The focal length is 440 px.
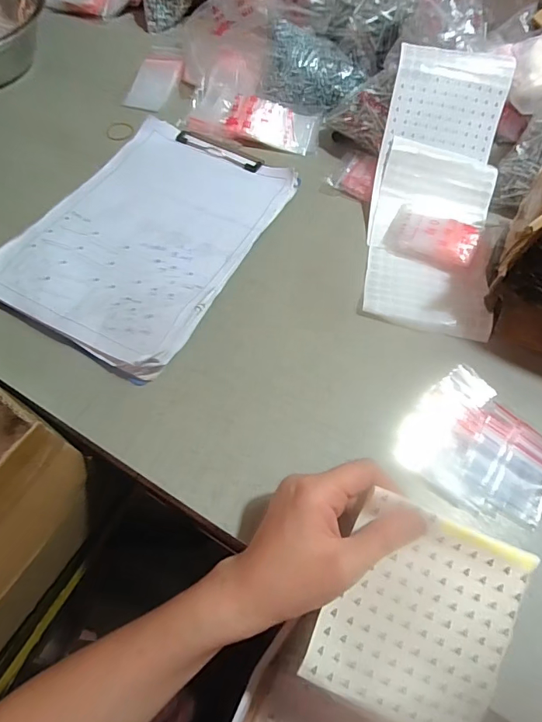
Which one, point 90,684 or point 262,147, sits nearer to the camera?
point 90,684

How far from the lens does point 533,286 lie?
43.3cm

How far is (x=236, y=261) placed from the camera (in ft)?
1.461

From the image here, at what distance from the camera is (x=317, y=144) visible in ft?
1.775

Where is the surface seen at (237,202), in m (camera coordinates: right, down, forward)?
(-0.037, -0.174, 0.474)

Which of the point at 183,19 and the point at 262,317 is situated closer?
the point at 262,317

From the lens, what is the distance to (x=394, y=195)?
0.490 m

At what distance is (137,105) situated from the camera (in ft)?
1.840

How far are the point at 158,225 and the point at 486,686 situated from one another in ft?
1.550

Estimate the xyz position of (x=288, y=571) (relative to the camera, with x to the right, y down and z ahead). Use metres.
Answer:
(0.011, 0.130, 0.281)

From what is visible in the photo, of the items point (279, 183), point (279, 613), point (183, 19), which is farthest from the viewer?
point (183, 19)

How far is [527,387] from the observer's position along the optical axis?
408mm

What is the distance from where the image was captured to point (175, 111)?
581 millimetres

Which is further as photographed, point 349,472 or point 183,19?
point 183,19

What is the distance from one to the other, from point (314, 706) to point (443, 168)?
1.789 feet

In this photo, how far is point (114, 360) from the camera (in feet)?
1.284

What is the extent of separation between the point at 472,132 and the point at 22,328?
0.511 meters

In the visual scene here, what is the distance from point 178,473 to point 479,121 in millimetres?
483

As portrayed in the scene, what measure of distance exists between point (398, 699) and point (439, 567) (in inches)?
3.39

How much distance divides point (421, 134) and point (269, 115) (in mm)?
184

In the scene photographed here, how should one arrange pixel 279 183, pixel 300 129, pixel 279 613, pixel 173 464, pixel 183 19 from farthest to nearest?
pixel 183 19 → pixel 300 129 → pixel 279 183 → pixel 173 464 → pixel 279 613

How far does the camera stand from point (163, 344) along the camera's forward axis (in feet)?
1.283

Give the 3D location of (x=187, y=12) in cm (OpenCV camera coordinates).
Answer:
(-12.5, -52.1, 63.4)
